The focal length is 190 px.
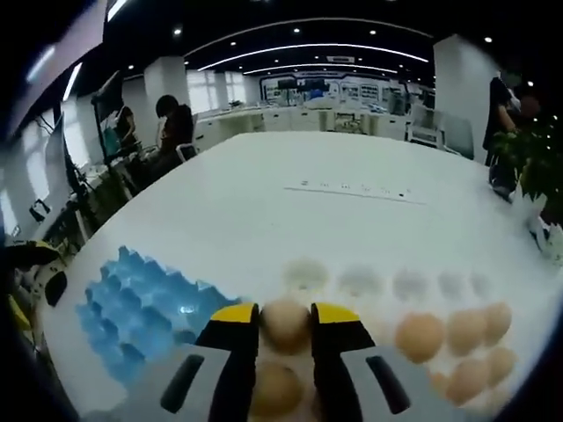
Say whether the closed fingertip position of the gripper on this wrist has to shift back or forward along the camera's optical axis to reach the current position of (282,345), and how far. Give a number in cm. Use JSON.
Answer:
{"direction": "back", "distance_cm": 3.0}

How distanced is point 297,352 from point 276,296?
0.056 meters

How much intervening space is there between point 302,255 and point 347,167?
0.310 metres

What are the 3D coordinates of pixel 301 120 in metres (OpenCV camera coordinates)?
(0.229, -1.347, 2.309)

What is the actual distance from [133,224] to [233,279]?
307 mm

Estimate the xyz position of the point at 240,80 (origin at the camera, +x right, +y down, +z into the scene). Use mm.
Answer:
(-1636, -5100, 5390)

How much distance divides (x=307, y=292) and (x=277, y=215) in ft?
0.530

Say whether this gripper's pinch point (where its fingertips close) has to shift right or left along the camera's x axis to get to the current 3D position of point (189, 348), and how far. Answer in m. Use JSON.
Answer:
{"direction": "left", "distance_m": 0.047}

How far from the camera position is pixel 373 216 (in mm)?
275

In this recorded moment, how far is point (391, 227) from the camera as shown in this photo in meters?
0.251

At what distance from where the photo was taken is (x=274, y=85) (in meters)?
5.444

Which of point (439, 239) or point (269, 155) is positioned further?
point (269, 155)

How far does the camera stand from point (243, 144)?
2.397ft

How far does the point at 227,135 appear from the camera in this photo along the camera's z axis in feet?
9.611

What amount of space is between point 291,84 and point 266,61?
155.5 cm

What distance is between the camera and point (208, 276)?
0.207 meters

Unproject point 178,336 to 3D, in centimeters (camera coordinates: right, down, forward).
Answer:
(-8.9, 9.9, 11.3)

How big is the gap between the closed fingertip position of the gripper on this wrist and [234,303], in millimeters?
64

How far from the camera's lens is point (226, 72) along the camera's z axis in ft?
16.157

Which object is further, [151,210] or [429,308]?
[151,210]

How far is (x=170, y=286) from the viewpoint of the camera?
0.530 feet

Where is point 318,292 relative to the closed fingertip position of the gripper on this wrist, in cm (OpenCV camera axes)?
(1.8, 1.1, 2.6)

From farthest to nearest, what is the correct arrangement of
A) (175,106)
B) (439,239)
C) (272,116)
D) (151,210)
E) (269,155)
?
(272,116) > (175,106) > (269,155) > (151,210) > (439,239)

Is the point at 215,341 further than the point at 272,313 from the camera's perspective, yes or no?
No

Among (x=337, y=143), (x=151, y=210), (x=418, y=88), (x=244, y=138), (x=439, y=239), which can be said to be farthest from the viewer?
(x=418, y=88)

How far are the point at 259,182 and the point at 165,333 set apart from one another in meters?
0.345

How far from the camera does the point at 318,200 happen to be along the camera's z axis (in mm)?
324
